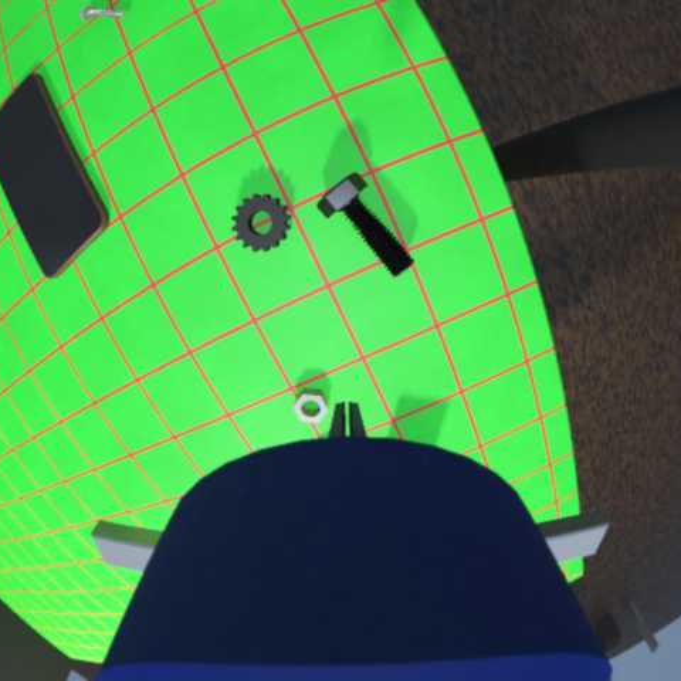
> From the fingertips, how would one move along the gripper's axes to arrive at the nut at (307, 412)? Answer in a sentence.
Expressed in the hand's own frame, the displacement to the nut at (307, 412) is 2.5 cm left, 5.4 cm down and 9.6 cm forward.
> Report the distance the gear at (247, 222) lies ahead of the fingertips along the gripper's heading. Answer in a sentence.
In the gripper's forward direction, the gap from the tips to the gear at (247, 222) measures 8.8 cm.
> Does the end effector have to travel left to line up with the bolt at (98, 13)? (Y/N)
Y
